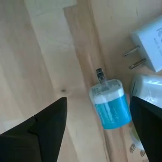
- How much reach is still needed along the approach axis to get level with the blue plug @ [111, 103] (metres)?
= 0.010
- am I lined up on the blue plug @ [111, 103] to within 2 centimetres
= yes
